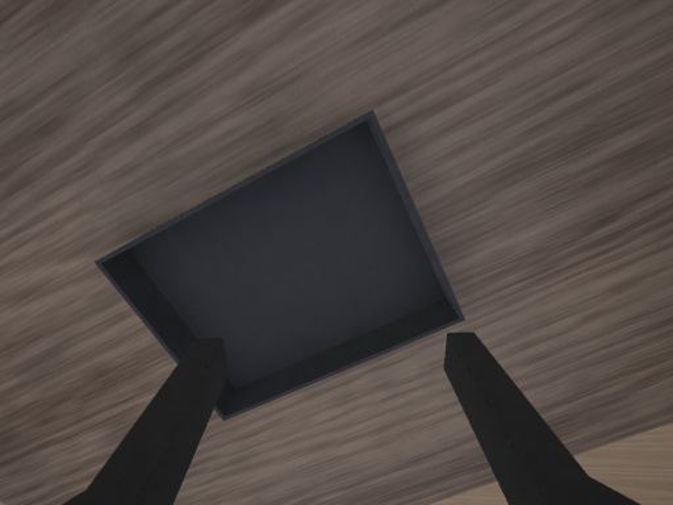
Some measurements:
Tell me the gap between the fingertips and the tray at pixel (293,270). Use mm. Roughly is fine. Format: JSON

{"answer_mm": 81}

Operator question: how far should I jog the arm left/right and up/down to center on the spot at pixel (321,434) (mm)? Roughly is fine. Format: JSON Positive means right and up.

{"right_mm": -8, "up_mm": -121}

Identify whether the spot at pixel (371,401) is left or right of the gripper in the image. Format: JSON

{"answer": "right"}

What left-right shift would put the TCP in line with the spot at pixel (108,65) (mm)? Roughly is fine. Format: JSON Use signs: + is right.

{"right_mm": -97}

